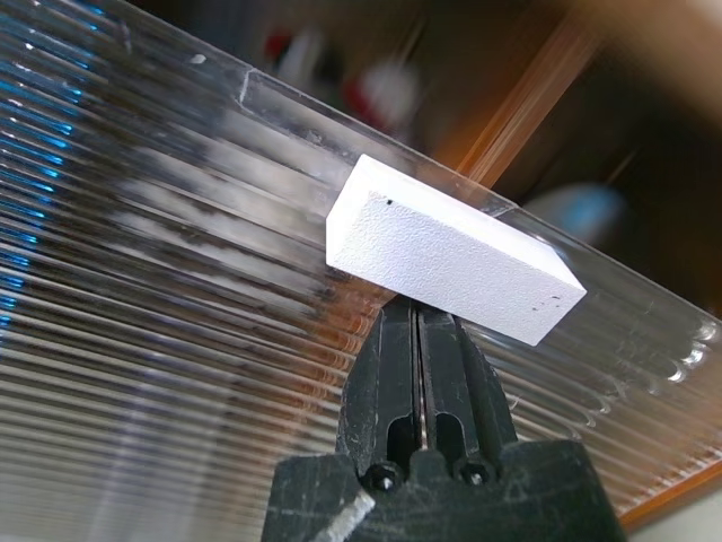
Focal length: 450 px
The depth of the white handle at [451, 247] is 3.8 in.
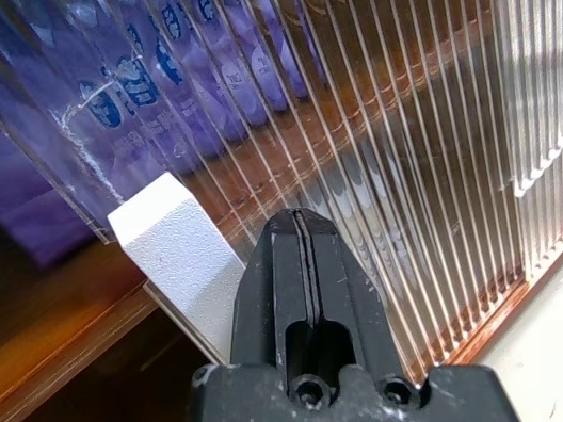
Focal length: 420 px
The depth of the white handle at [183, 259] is 3.6 in.
